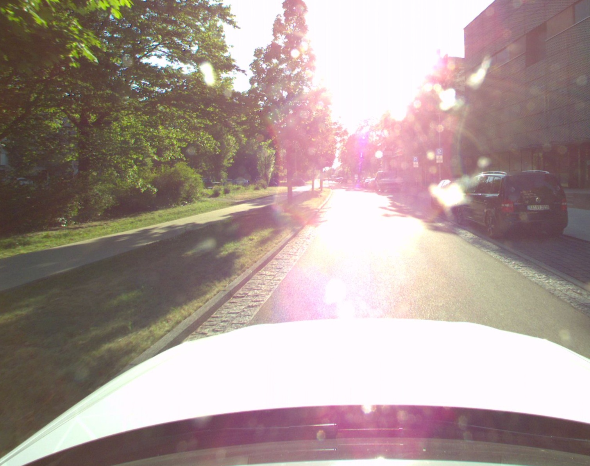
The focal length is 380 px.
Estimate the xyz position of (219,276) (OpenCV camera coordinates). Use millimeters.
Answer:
(-1238, 700, 7042)

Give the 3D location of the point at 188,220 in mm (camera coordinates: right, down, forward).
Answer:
(-3951, -555, 15491)

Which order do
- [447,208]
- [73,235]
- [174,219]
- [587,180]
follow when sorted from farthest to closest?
1. [587,180]
2. [174,219]
3. [447,208]
4. [73,235]

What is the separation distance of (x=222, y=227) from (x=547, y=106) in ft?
68.9

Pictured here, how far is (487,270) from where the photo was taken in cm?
639

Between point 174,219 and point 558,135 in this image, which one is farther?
point 558,135

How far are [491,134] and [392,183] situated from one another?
10472 mm

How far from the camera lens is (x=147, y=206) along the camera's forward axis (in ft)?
55.0

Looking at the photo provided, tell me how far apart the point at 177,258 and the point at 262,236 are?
10.1 feet

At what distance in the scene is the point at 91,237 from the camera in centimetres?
1176

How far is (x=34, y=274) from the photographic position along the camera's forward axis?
757 centimetres

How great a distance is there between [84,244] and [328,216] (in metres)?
8.36

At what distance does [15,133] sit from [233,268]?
8.40 m

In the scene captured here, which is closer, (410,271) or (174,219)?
(410,271)

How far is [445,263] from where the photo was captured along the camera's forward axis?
23.5 feet

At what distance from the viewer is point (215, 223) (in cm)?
1426

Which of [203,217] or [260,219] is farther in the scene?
[203,217]

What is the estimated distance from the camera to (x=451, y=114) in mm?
39614

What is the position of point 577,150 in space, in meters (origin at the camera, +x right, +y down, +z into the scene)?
(16.31, -4.56, 19.15)

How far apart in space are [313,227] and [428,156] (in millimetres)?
28372

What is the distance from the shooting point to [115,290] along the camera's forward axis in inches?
255

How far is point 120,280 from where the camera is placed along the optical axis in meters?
6.97

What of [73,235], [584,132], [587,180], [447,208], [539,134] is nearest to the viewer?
[73,235]
